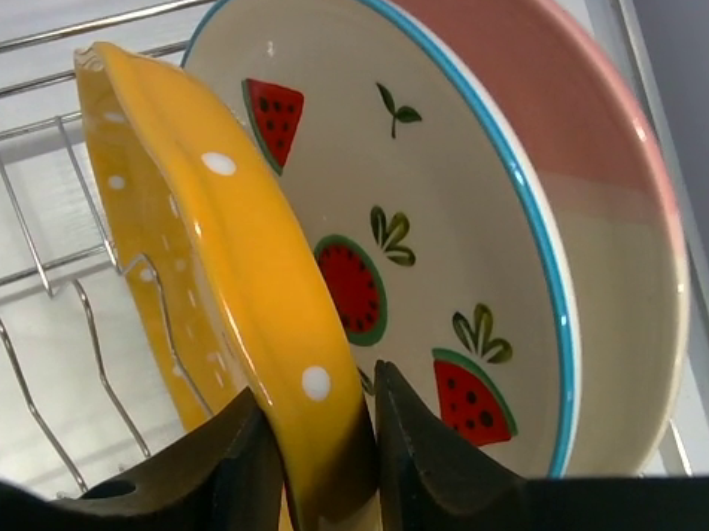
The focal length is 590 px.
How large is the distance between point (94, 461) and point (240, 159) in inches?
8.75

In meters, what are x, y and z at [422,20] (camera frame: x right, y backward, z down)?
(0.018, -0.164, -0.067)

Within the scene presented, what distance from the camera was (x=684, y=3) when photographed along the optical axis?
37.3 cm

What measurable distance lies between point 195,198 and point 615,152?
9.2 cm

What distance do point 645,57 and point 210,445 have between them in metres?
0.411

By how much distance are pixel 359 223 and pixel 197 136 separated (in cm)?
7.9

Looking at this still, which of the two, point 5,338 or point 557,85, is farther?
point 5,338

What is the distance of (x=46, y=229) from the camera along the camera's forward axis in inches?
11.21

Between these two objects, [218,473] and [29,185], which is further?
[29,185]

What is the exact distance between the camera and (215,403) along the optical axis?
9.28 inches

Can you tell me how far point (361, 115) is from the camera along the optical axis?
0.175m

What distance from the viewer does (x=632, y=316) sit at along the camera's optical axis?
5.45 inches

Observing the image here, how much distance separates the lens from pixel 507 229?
136mm

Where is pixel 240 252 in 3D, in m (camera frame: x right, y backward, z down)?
(-0.022, -0.114, -0.002)

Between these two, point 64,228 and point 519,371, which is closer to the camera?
point 519,371

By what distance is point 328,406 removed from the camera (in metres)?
0.117

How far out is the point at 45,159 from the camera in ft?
0.942

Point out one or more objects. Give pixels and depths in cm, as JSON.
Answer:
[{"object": "orange plate", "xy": [222, 280], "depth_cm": 11.0}, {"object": "dish rack", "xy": [8, 259], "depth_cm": 27.9}]
